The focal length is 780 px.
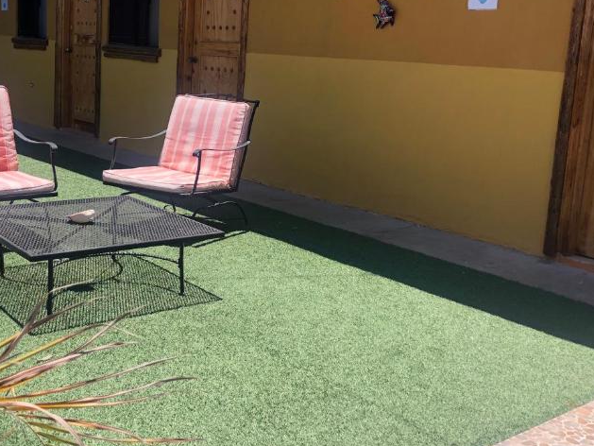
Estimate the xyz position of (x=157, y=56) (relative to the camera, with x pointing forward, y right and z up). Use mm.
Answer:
(8029, -1457, 1738)

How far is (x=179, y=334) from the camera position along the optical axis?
3.37 m

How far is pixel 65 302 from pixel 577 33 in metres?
3.36

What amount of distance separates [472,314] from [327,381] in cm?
122

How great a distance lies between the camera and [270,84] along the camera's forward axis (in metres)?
6.91

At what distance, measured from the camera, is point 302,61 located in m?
6.59

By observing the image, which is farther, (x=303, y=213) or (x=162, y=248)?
(x=303, y=213)

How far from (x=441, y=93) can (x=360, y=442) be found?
138 inches

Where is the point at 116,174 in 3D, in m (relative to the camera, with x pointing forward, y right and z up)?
(5.06, -1.18, 0.32)

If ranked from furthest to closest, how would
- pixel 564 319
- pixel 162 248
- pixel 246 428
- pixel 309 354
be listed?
pixel 162 248 > pixel 564 319 > pixel 309 354 > pixel 246 428

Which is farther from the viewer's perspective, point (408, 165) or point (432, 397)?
point (408, 165)

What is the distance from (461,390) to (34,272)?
2.31 metres

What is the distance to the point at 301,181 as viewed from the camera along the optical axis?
6787 millimetres

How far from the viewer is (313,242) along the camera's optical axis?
17.0 ft

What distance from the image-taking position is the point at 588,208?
500 cm

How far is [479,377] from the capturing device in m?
3.23

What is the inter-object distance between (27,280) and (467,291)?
7.73ft

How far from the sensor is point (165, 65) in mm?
7998

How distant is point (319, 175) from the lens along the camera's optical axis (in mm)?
6603

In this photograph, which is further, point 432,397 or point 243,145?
point 243,145

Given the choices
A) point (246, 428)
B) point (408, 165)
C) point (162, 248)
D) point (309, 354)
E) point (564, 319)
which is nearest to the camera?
point (246, 428)

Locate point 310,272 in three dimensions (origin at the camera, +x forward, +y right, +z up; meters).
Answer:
(4.47, 0.07, -0.28)

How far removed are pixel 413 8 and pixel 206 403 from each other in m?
3.84
